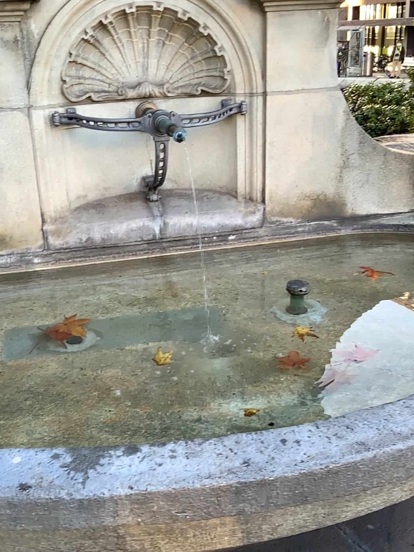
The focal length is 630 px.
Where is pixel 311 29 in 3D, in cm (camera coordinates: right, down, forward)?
(40, -95, 242)

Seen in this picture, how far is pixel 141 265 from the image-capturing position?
2631 millimetres

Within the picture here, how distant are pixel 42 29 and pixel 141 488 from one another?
5.55ft

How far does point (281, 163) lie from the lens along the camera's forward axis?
2.61 m

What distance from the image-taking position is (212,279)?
272 cm

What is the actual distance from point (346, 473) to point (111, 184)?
1.62 meters

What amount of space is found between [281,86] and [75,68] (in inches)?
31.6

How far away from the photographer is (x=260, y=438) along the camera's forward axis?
1.35 metres

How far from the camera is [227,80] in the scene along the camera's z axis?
2.48 meters

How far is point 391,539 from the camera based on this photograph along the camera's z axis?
2.12 meters

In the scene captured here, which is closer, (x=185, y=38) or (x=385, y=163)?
(x=185, y=38)

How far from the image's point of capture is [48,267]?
99.3 inches

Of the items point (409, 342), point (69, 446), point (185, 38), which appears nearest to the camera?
point (69, 446)

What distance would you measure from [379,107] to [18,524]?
3355 mm

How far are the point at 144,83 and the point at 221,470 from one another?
170 cm

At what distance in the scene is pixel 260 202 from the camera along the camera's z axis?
8.74 feet

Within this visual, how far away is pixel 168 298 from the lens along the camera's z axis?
2.66 m

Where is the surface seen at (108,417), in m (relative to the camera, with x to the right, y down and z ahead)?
(-0.23, 0.34, 1.51)

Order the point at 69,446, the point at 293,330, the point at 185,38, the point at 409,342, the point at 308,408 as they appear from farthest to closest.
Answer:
the point at 185,38 → the point at 293,330 → the point at 409,342 → the point at 308,408 → the point at 69,446

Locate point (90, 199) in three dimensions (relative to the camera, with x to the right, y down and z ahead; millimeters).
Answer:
(-472, -310, 2543)

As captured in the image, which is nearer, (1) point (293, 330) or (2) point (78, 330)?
(1) point (293, 330)

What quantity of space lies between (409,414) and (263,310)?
1.38 m
